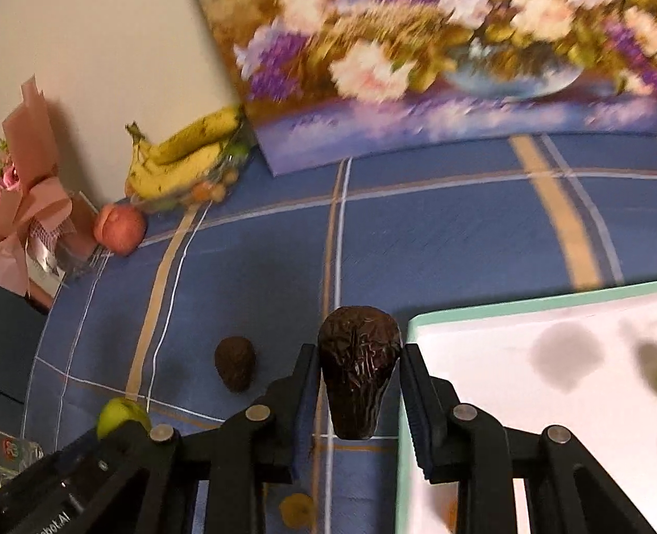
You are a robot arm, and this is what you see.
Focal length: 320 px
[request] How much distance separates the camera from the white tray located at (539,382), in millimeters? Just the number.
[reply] 167
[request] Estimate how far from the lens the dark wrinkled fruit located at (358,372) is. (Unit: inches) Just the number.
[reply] 4.2
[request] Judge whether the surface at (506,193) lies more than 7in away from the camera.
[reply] yes
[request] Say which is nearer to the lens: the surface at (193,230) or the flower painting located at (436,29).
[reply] flower painting located at (436,29)
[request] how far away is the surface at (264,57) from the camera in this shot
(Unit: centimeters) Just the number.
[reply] 28.5
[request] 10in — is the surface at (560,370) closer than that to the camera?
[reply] yes
